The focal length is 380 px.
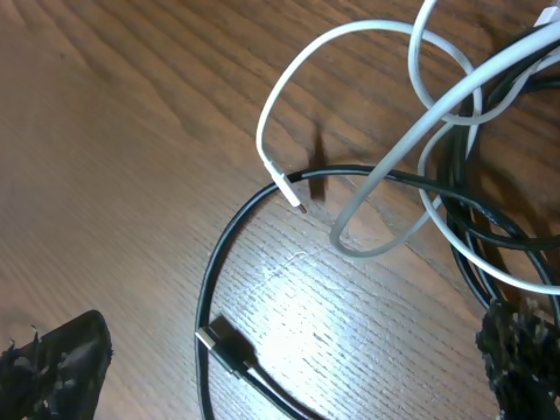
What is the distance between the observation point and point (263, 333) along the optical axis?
206 mm

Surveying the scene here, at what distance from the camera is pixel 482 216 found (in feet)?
0.511

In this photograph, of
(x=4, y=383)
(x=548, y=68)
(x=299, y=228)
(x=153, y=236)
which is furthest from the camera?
(x=153, y=236)

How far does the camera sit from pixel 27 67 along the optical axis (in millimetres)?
271

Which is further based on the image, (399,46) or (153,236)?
(153,236)

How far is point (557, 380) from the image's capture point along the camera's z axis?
7.0 centimetres

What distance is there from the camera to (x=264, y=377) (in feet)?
0.681

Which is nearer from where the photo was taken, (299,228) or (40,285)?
(299,228)

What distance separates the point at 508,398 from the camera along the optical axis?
0.278 feet

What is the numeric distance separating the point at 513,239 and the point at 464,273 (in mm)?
25

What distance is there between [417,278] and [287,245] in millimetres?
65

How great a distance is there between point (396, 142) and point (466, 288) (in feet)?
0.232

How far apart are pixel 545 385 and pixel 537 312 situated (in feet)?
0.310

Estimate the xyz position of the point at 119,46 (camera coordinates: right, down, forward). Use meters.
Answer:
(-0.100, -0.102, 0.234)

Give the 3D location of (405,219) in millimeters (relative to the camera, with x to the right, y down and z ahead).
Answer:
(57, 4, 171)

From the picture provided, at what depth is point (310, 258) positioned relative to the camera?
191mm

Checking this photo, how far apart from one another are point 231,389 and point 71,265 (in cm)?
14.4

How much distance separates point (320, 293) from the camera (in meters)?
0.191

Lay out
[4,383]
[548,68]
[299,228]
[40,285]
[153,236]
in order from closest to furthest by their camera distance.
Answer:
[4,383] < [548,68] < [299,228] < [153,236] < [40,285]

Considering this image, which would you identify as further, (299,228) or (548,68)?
(299,228)

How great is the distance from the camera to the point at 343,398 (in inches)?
7.46

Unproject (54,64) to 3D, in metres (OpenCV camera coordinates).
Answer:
(-0.156, -0.100, 0.259)

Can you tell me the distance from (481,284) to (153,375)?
0.655 feet
